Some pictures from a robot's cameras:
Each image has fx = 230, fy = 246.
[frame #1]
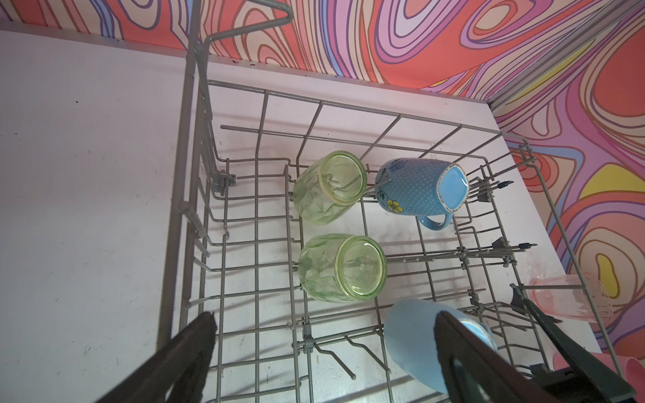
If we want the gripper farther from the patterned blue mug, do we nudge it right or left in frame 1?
Left
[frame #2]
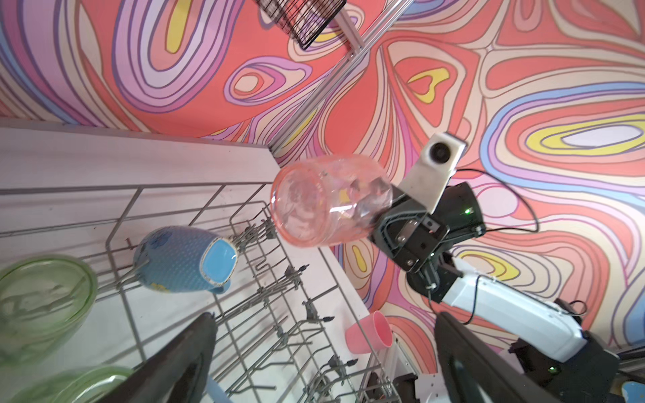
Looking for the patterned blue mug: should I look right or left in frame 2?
Left
